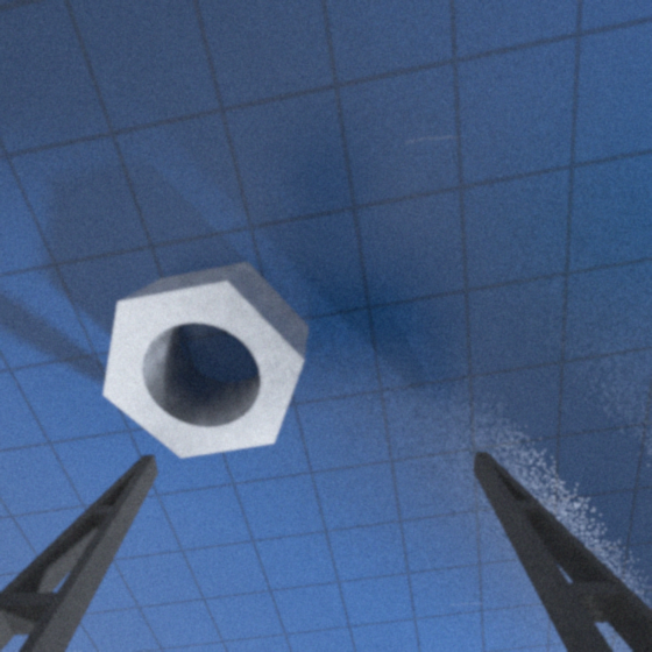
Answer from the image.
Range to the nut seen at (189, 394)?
90mm
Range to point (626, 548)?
123mm
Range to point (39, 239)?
87mm
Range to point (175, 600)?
132mm
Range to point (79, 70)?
75mm
